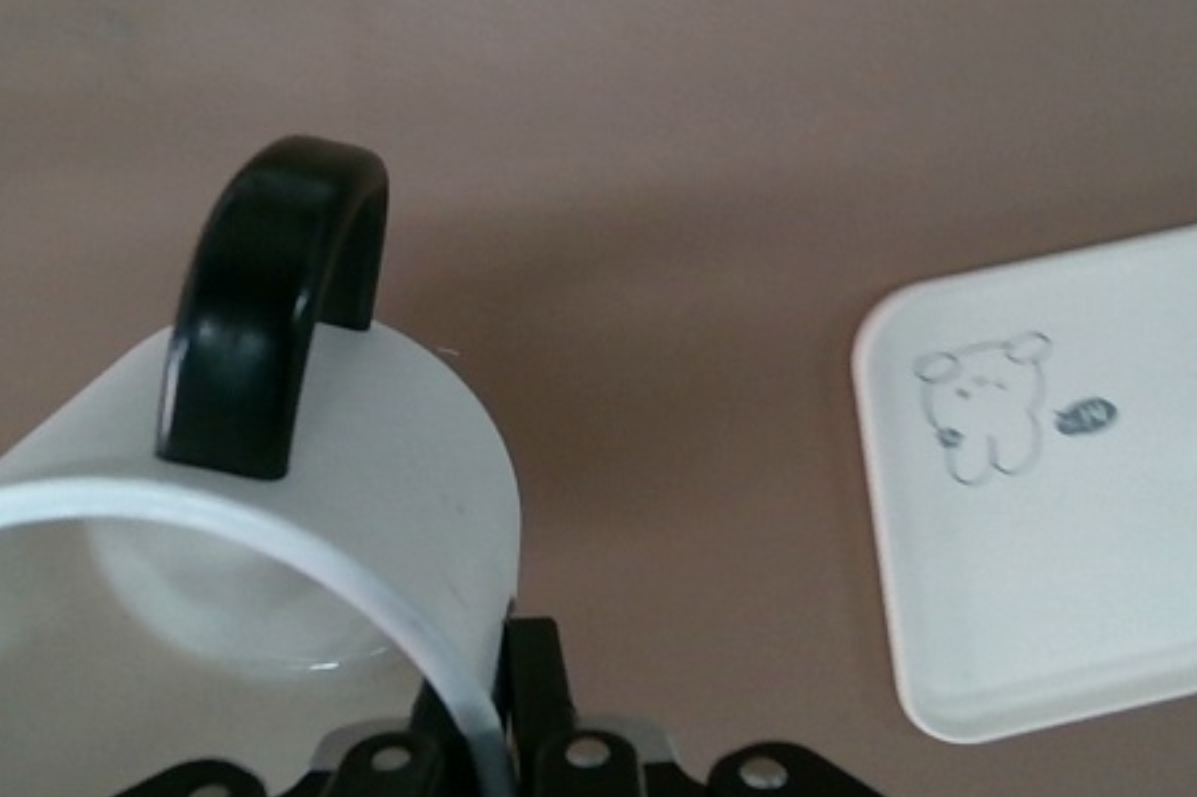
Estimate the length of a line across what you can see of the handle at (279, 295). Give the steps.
Physical size ≈ 4.7 cm
Endpoints: (235, 474), (318, 140)
Apparent size = √((318 - 235)² + (474 - 140)²) = 344 px
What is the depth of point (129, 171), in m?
0.398
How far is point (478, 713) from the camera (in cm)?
12.9
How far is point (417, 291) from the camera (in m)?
0.417
